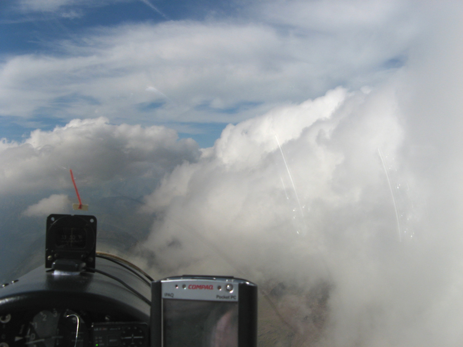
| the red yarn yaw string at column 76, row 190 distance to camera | 65.9 cm |
